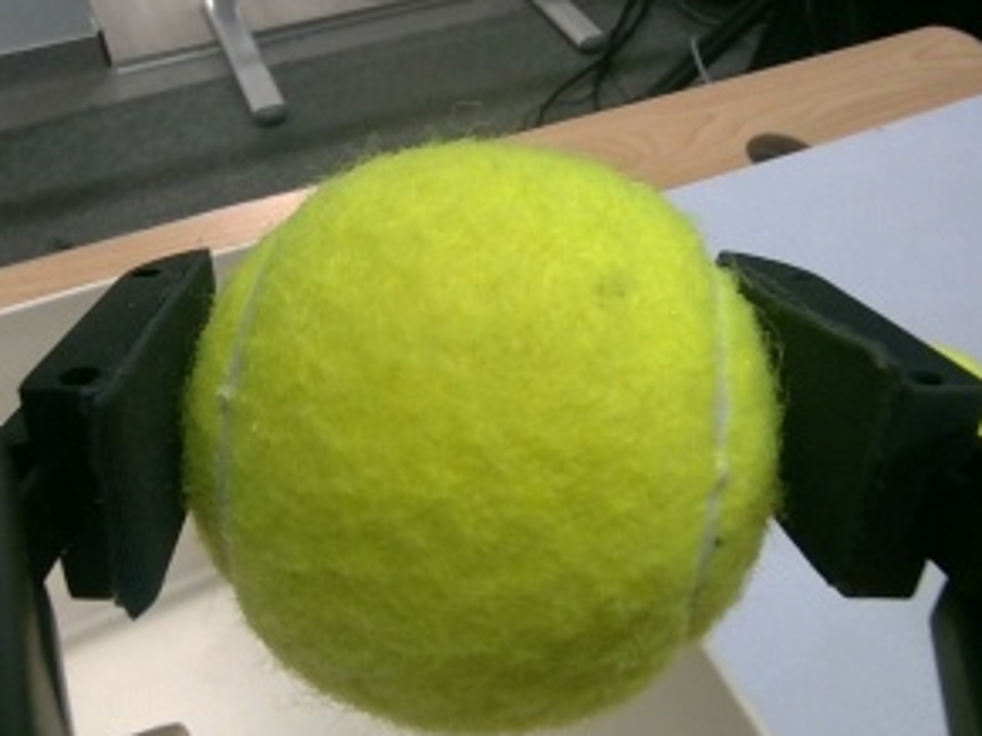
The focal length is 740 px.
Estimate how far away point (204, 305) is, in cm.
10.3
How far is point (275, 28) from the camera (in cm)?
175.8
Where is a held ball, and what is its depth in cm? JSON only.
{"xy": [477, 430], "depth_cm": 7.1}
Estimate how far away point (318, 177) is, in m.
1.450
